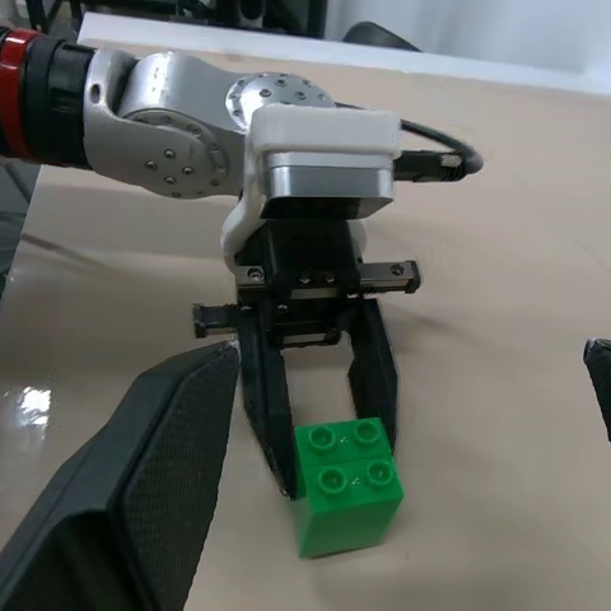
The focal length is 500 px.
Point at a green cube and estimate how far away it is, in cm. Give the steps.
Position in the image: (350, 503)
Opposite edges: (296, 513), (401, 498)
Span in the image = sqrt((401 - 296)^2 + (513 - 498)^2) = 106 px
Physical span: about 3.9 cm
Depth = focal length * physical span / span in the image = 500 * 3.9 / 106 = 18.4 cm
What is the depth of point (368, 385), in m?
0.223
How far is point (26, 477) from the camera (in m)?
0.194
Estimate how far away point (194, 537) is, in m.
0.075
